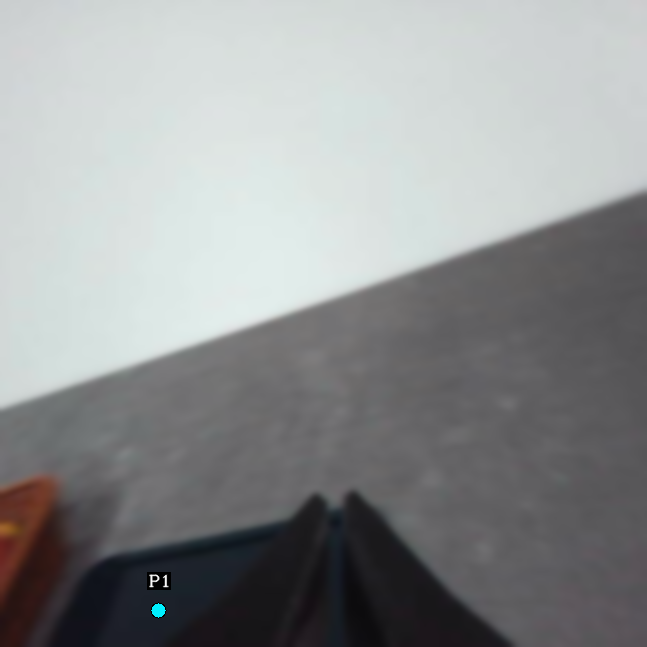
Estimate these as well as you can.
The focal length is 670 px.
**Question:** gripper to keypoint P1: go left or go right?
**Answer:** left

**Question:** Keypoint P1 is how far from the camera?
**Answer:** 49.6 cm

